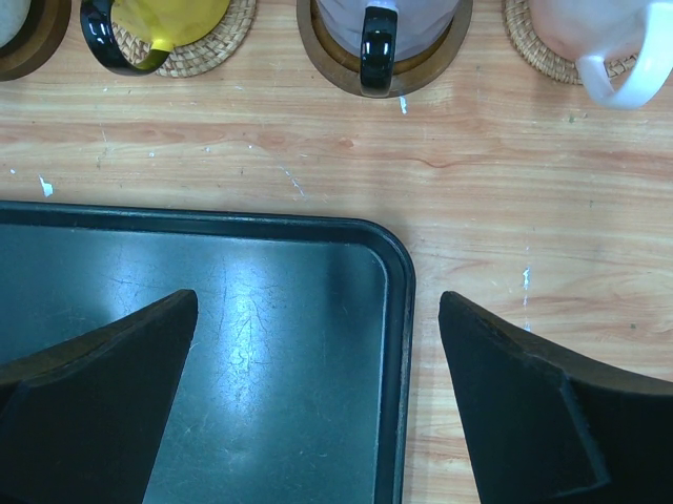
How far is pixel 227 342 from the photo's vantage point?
0.273 meters

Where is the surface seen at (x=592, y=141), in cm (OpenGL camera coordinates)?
(16.2, 6.8, -25.3)

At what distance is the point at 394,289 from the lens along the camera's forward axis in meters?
0.257

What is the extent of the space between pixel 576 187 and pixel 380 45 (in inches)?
6.31

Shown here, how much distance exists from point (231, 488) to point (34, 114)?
0.294 m

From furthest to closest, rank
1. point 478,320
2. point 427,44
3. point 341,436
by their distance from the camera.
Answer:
point 341,436, point 427,44, point 478,320

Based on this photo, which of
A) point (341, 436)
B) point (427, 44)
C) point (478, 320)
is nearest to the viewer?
point (478, 320)

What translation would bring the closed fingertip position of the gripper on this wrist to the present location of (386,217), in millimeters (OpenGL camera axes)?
(41, 40, -116)

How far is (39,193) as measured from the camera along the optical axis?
0.934 ft

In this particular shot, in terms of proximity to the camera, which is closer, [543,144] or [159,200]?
[543,144]

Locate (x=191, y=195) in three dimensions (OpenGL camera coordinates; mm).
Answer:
(-96, 36, -276)

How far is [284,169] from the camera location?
0.886ft

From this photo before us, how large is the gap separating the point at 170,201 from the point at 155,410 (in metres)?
0.188

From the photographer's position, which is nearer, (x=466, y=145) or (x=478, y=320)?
(x=478, y=320)

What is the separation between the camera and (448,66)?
260mm

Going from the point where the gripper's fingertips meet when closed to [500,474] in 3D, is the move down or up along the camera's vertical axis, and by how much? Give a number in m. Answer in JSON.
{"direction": "down", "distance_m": 0.035}

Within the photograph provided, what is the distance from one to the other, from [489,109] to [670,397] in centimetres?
24.2

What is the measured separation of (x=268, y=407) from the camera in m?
0.271

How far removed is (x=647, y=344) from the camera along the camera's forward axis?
0.252 meters

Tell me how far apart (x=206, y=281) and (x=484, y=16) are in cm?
24.9

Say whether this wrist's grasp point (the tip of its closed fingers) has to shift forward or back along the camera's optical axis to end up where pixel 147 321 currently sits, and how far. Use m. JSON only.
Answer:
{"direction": "back", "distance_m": 0.037}

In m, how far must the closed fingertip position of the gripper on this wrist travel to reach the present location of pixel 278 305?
0.126

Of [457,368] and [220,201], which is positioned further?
[220,201]

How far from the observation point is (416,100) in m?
0.262

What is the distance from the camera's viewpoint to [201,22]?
248mm

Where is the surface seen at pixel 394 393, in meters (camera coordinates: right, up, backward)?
(0.037, -0.088, -0.249)

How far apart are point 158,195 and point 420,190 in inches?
6.91
